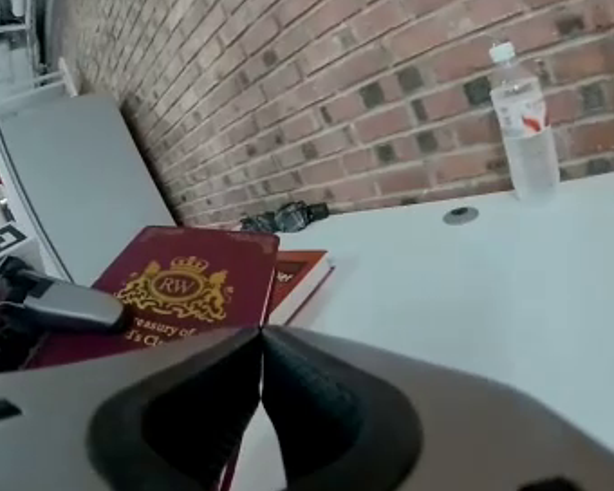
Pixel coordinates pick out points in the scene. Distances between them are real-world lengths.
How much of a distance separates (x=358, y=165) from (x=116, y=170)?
966 mm

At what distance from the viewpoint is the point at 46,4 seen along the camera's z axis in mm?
932

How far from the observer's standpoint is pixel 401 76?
1.380 feet

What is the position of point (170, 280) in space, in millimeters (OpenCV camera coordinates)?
(-112, 32, 211)

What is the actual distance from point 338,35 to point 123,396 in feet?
1.887

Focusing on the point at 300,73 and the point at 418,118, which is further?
the point at 300,73

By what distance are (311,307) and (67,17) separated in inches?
79.14

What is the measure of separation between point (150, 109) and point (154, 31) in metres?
0.326

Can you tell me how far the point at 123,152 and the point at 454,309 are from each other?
1.213 meters

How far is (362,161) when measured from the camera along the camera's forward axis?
56.5 cm

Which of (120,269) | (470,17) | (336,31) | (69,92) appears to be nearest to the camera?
(120,269)

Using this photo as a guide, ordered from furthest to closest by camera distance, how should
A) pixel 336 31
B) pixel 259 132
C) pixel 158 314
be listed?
pixel 259 132, pixel 336 31, pixel 158 314

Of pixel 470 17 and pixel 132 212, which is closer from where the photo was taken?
pixel 470 17

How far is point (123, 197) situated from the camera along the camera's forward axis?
95.5cm

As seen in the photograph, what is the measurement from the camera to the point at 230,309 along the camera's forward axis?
0.200m

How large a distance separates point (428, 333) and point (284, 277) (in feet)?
0.728

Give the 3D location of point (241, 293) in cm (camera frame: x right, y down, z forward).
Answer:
(-5.1, 3.9, 21.3)

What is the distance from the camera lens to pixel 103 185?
0.890 meters

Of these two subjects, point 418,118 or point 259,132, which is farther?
point 259,132

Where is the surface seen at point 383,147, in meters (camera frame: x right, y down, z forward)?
(0.158, -0.191, 0.521)

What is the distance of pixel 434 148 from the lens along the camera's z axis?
0.470 meters

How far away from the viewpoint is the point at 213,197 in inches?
37.72

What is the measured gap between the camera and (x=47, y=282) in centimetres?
15.6
